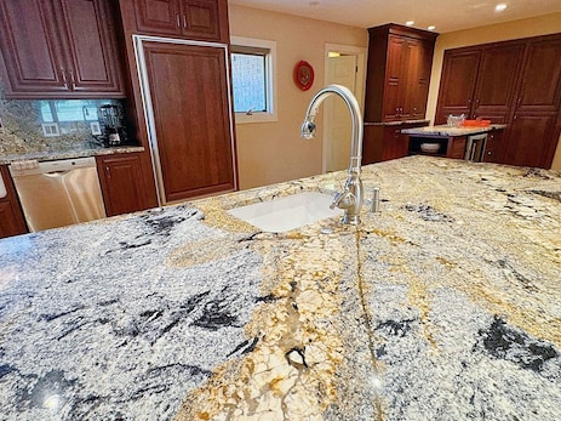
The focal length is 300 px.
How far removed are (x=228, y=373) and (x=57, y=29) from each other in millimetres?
3113

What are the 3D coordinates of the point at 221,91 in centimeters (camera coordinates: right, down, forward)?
(-60, -118, 305)

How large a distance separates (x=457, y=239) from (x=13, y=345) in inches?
40.1

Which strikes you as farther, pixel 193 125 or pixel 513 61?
pixel 513 61

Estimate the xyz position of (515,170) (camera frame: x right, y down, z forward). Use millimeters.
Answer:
(1219, -205, 1617)

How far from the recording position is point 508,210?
1.07 metres

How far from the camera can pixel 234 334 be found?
20.4 inches

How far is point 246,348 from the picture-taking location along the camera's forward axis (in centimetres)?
49

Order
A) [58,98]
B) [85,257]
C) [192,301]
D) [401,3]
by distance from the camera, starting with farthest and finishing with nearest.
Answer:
[401,3]
[58,98]
[85,257]
[192,301]

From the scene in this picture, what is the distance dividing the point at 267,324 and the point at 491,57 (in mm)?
6103

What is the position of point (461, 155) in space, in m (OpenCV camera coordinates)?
(2.18, -0.65, 3.75)

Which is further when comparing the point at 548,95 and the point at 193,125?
the point at 548,95

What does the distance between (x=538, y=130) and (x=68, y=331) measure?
20.0 feet

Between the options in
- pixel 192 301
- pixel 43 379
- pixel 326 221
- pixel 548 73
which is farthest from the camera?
pixel 548 73

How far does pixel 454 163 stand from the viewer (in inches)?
72.7

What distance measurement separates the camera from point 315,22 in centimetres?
422

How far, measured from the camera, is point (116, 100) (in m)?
2.93

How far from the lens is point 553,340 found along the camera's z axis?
0.50 meters

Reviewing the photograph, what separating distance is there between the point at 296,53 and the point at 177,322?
14.1 ft

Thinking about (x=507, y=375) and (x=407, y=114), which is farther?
(x=407, y=114)

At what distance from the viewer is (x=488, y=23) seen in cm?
483

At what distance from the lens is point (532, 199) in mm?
1177

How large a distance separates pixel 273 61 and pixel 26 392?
163 inches
